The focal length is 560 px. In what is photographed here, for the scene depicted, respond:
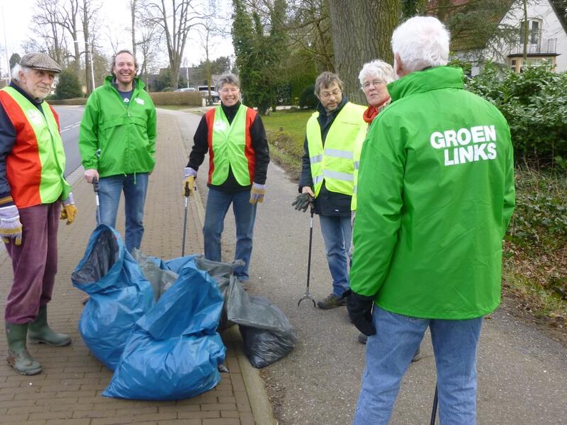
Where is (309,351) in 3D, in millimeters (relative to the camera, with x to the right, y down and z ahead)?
(179, 979, 3984)

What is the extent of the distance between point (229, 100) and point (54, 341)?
2387 mm

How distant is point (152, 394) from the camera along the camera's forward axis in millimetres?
3138

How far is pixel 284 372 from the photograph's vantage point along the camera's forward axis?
368cm

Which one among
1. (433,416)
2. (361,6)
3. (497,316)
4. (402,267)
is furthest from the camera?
(361,6)

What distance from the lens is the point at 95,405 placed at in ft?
10.4

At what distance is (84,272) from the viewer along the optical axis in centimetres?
375

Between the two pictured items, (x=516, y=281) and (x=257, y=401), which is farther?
(x=516, y=281)

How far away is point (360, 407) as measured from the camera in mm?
2483

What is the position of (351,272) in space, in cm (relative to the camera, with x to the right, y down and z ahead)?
(28, 25, 234)

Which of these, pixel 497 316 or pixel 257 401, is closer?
pixel 257 401

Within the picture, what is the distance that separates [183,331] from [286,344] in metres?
0.85

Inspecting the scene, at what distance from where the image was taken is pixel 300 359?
12.7 feet

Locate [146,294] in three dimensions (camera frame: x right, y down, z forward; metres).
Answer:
(-0.89, 0.53, 3.60)

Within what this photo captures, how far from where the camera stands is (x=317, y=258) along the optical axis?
6227mm

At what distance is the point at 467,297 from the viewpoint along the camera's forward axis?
2.27m

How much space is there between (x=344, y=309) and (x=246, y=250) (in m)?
1.09

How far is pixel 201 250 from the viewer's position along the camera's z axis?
6.41 m

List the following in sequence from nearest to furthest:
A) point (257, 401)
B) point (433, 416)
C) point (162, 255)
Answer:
point (433, 416)
point (257, 401)
point (162, 255)

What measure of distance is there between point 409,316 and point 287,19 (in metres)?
20.1

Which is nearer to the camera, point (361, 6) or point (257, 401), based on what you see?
point (257, 401)

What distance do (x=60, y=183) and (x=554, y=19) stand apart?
143ft

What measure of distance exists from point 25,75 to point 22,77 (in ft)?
0.07
